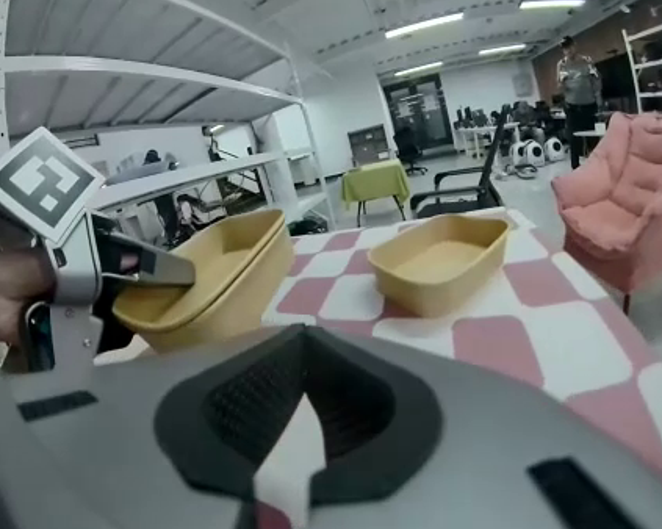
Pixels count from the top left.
camera depth of the spot at (x=388, y=64) = 159.2 inches
Euclidean the spot at (x=370, y=96)–the spot at (x=224, y=288) = 216.5 inches
depth of the spot at (x=421, y=227) = 12.8 inches
Euclidean the spot at (x=388, y=64)–the spot at (x=396, y=185) = 156.4 inches
distance from the spot at (x=243, y=324) to the spot at (x=421, y=227) = 10.4 inches
the spot at (x=243, y=324) camera distance = 6.8 inches
the spot at (x=370, y=96) z-depth = 166.1 inches
